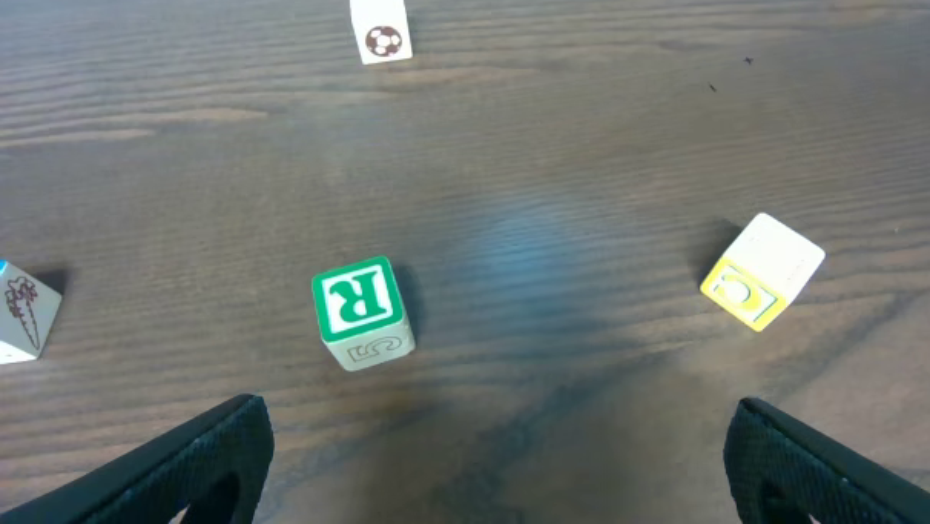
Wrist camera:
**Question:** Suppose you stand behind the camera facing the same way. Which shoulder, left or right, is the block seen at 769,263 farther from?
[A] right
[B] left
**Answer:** [B] left

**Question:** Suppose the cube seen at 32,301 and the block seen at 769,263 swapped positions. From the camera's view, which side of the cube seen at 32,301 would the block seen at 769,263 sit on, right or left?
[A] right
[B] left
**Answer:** [B] left

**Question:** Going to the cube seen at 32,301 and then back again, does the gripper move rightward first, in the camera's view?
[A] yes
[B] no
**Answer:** [B] no

